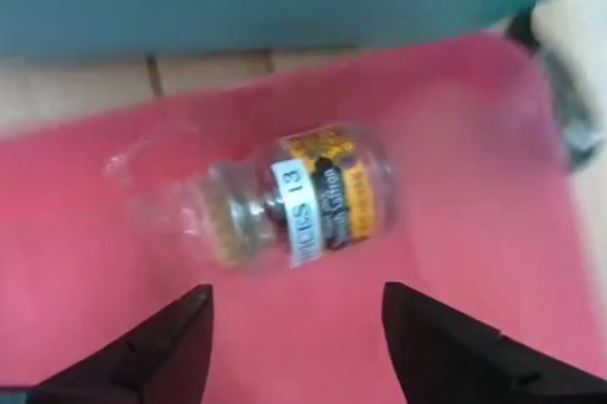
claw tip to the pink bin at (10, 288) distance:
10 cm
